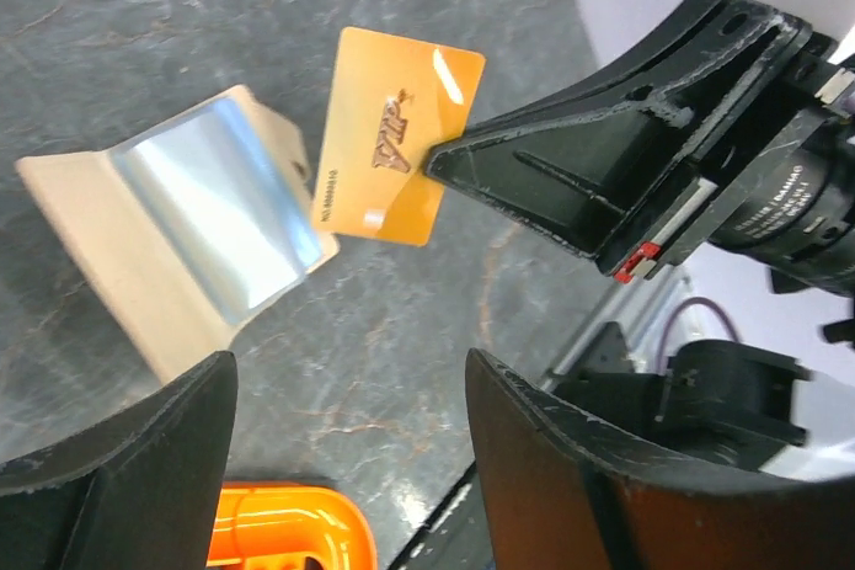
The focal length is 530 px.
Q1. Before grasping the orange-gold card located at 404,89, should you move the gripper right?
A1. yes

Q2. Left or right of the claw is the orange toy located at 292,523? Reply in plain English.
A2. left

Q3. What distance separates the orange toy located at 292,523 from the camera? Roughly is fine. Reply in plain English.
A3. Approximately 25 centimetres.

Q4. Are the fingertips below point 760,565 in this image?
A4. No.

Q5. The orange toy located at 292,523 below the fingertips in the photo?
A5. Yes.

